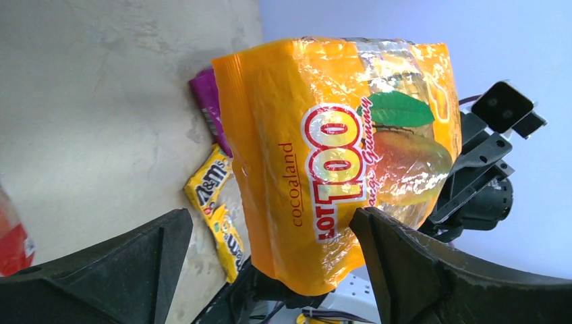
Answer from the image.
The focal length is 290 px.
Q1. would the orange bag located at <340, 107> travel farther from the camera or closer to it on its way to the purple bag located at <203, 84>?
A1. Farther

Q2. On which side of the gripper does the purple bag located at <203, 84> appear in the picture, right or left?
A2. Left

Q3. With the gripper held fixed, is a leftward move what the small yellow packet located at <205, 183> needs to line up with it? Return a boolean.
A3. False

Q4. Across the image, toward the orange bag located at <340, 107>, which way does the small yellow packet need to go? Left or right?
A4. Right

Q5. Within the camera frame, is the purple bag located at <203, 84> situated up or down from the small yellow packet?
A5. Up

Q6. Direction in the image for moving the small yellow packet to the orange bag located at <340, 107>? Answer up or down.
A6. Up

Q7. Depth check: is the orange bag located at <340, 107> closer to or farther from the camera than the small yellow packet is? Answer closer or farther.
A7. Closer

